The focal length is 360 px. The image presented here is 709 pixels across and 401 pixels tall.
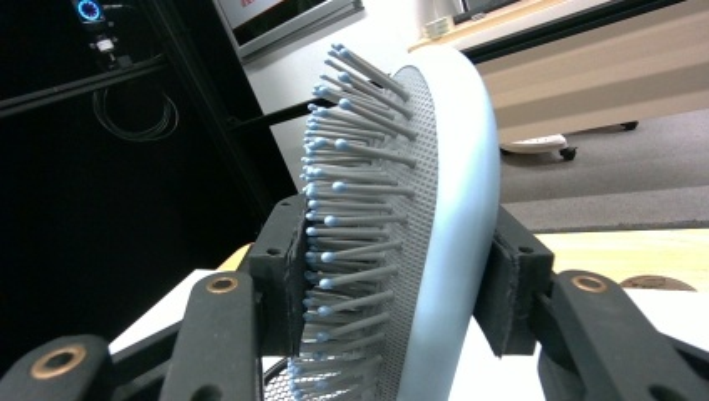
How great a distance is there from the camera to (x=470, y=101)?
0.247 ft

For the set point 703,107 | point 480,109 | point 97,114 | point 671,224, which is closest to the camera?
point 480,109

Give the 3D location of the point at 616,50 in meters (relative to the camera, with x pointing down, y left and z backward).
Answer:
(-0.417, -0.732, -1.005)

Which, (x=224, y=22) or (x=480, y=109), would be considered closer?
(x=480, y=109)

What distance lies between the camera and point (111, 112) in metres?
1.24

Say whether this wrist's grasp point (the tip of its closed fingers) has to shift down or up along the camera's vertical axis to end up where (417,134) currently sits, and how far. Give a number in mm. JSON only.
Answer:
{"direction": "up", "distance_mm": 21}

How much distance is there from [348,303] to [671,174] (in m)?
1.67

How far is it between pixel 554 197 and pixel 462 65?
1552mm

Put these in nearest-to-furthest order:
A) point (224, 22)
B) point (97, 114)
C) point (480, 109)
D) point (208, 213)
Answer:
point (480, 109) < point (97, 114) < point (224, 22) < point (208, 213)

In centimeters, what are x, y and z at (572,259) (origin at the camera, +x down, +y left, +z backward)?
(5.2, -19.2, -31.7)

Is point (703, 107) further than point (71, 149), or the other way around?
point (71, 149)

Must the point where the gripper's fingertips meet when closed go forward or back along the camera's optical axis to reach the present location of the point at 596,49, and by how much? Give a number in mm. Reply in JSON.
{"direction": "forward", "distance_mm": 911}

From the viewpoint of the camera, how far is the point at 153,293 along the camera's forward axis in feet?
4.32

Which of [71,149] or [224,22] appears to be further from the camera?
[224,22]

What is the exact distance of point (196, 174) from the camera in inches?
57.26

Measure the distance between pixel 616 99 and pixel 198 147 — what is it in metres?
1.46

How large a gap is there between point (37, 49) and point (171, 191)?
1.881 feet

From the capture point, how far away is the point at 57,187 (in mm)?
1108

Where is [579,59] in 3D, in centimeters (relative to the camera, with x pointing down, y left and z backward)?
(-41.3, -66.1, -105.5)

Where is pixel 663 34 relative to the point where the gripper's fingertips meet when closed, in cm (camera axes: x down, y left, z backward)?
(-44.0, -79.7, -82.9)

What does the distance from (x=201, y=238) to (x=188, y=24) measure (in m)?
0.81

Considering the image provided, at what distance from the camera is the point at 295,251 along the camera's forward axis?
0.259 ft

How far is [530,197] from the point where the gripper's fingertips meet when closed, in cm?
155.6

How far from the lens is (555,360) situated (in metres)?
0.07

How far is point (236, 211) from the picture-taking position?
1585 mm

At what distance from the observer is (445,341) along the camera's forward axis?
76 millimetres

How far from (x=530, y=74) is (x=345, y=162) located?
1.25 meters
